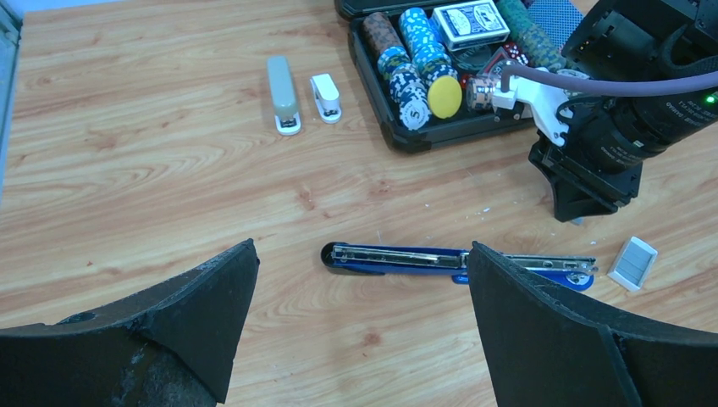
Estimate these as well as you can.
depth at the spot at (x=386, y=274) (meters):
0.383
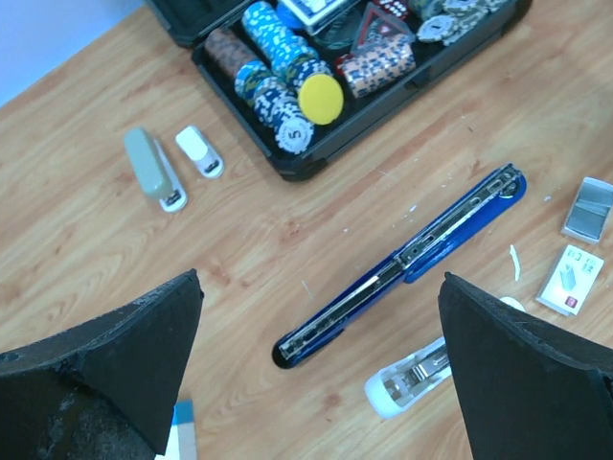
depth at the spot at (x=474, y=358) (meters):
0.113
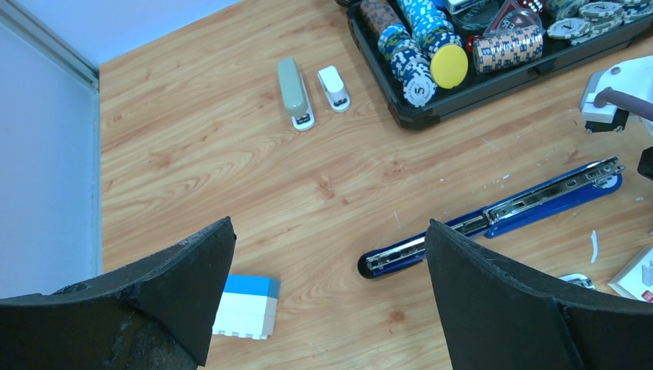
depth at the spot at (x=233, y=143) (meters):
0.475
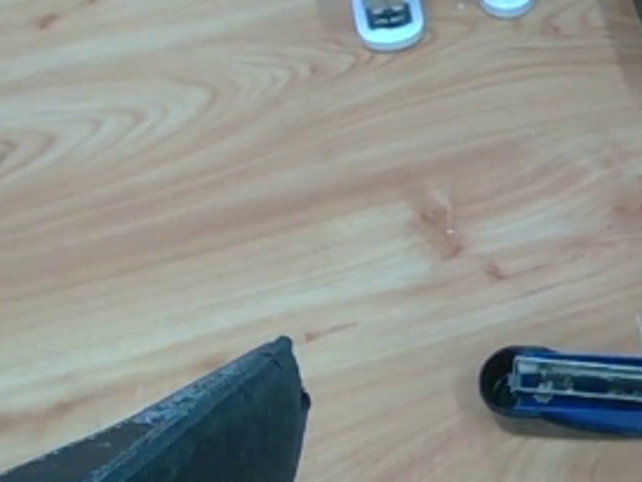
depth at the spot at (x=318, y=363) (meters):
0.404
